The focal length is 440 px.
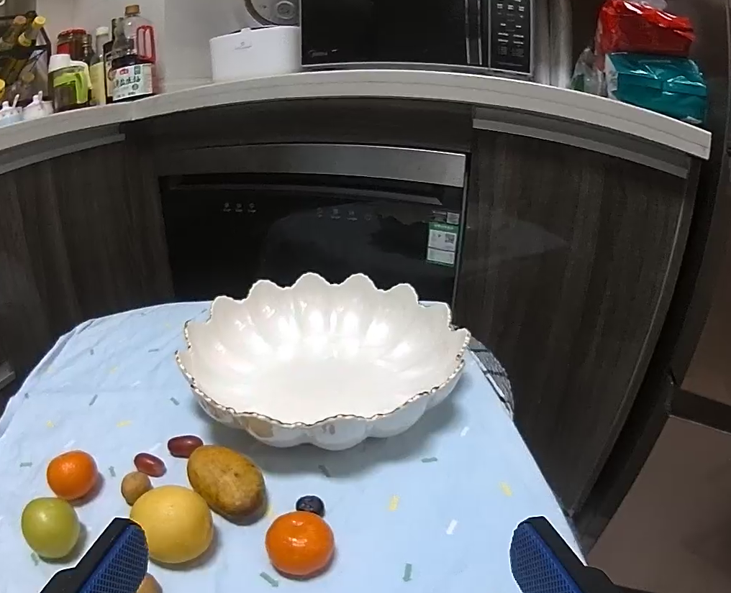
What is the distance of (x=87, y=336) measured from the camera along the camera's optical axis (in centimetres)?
53.3

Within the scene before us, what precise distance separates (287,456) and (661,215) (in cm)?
57.6

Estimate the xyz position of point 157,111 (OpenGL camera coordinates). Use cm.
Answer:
(-36.9, 36.6, -71.3)

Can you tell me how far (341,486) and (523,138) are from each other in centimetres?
50.2

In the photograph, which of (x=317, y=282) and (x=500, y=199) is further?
(x=500, y=199)

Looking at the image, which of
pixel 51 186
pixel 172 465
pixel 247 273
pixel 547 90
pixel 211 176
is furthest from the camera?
pixel 247 273

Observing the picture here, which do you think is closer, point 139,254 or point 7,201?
point 7,201

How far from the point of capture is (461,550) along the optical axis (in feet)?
0.889

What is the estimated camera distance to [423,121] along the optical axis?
60.7cm

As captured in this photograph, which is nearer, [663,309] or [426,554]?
[426,554]

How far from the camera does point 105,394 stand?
42.0cm

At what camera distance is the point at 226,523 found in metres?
0.286

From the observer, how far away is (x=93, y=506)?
28.3 cm

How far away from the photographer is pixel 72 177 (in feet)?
2.144

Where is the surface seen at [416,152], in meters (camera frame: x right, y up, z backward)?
(0.076, 0.214, -0.625)

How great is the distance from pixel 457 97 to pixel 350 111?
0.551 ft

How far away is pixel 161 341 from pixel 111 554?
0.501 m

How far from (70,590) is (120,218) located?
0.870m

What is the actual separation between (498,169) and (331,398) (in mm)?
397

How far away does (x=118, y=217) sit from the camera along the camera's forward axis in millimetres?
777

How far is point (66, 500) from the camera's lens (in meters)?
0.274

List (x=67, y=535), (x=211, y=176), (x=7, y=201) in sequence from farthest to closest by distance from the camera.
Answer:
(x=211, y=176) → (x=7, y=201) → (x=67, y=535)

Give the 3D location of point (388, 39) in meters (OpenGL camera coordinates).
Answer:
(0.052, 0.492, -0.740)
